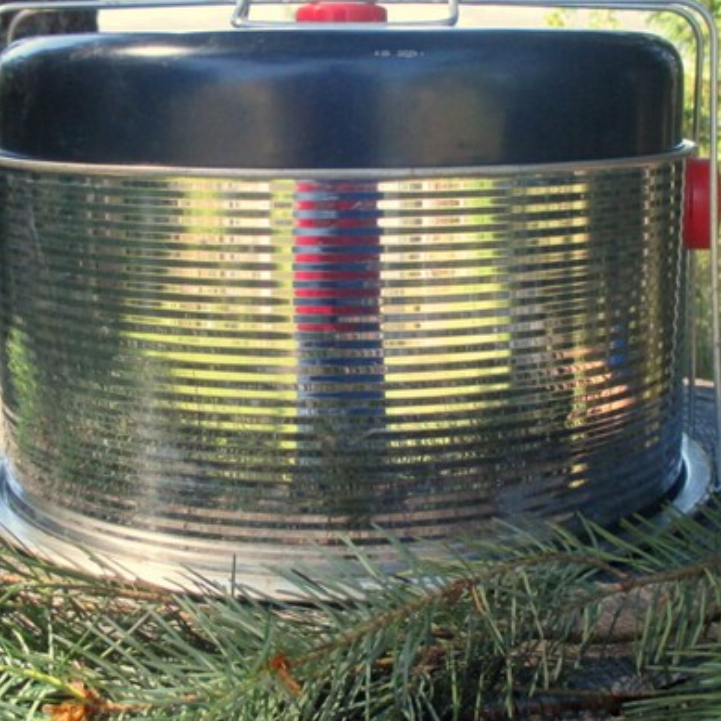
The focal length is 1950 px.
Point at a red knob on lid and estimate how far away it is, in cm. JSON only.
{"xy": [341, 12], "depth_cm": 79.7}
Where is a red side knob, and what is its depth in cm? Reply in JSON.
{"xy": [699, 204], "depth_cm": 86.5}
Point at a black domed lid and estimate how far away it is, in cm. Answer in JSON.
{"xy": [340, 99], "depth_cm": 72.9}
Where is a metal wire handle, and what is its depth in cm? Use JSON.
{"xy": [453, 15], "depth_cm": 78.3}
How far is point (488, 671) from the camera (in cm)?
73.1
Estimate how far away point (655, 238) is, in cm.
81.4
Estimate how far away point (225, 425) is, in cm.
76.4
